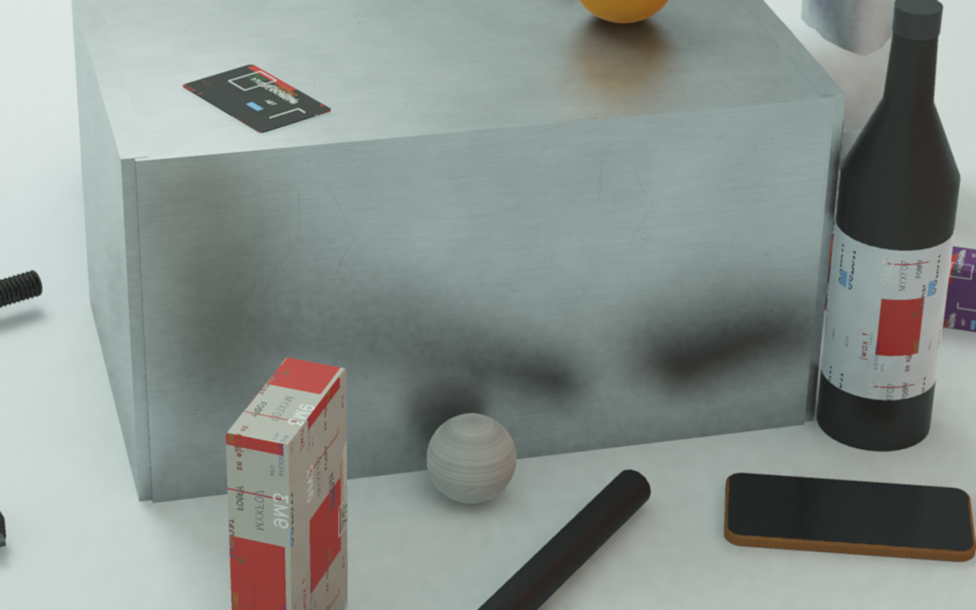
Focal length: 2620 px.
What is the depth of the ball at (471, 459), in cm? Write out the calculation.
Actual span ≈ 5.6 cm
Edge pixels: (471, 413), (471, 502)
Span in the image = 502 - 413 = 89 px
Depth = focal length · actual span / span in the image = 2620 · 5.6 / 89 = 164.9 cm
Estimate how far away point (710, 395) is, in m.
1.719
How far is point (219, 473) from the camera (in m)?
1.654
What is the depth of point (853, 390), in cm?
170.7
